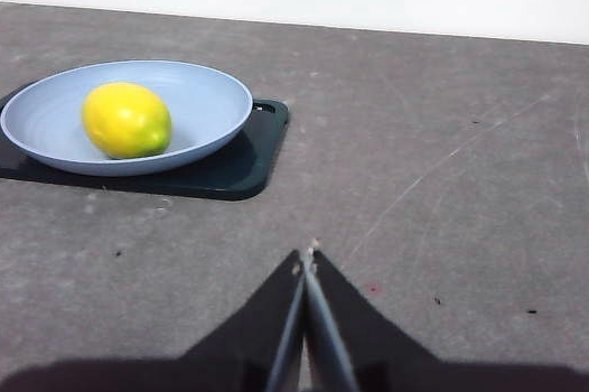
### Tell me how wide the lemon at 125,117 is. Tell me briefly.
The physical width of the lemon at 125,117 comes out to 6 cm.

